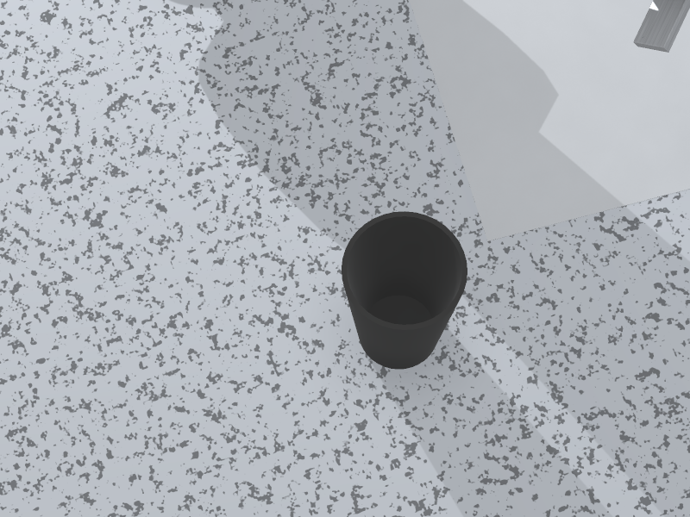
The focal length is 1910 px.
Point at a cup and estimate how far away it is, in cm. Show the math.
Location: (403, 285)
Opposite edges: (343, 259), (451, 314)
Size in pixels = √((451 - 343)² + (314 - 259)²) = 121 px
Real size ≈ 6.7 cm
Distance = focal length · real size / size in pixels = 1910 · 6.7 / 121 = 105.8 cm
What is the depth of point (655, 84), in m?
1.210
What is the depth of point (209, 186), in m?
1.185
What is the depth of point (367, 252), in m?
1.086
